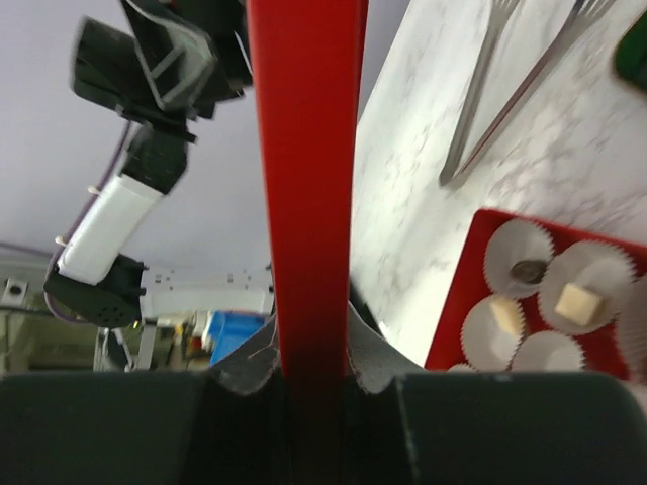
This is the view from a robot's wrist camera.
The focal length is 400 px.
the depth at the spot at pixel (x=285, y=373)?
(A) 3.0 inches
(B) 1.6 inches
A
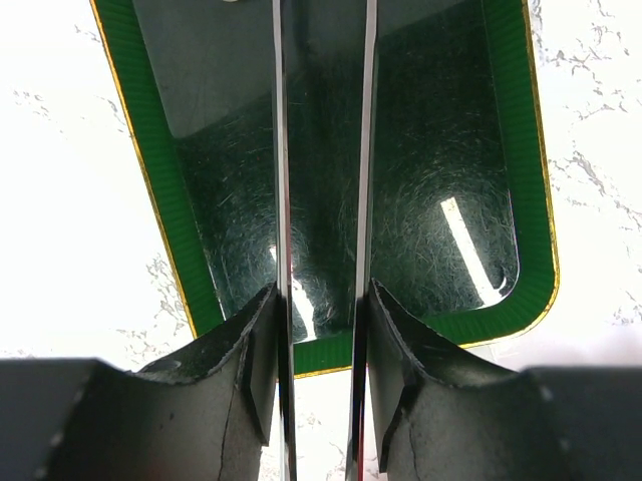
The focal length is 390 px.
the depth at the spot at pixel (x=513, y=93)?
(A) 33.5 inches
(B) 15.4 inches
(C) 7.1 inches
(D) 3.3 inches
C
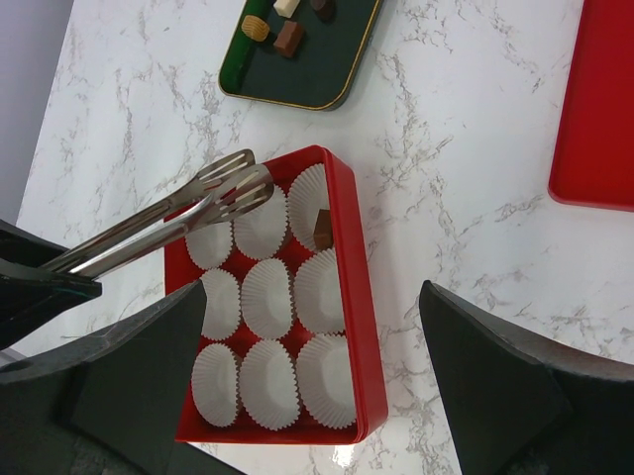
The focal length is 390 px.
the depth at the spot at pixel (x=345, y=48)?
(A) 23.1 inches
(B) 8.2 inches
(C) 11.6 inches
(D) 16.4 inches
D
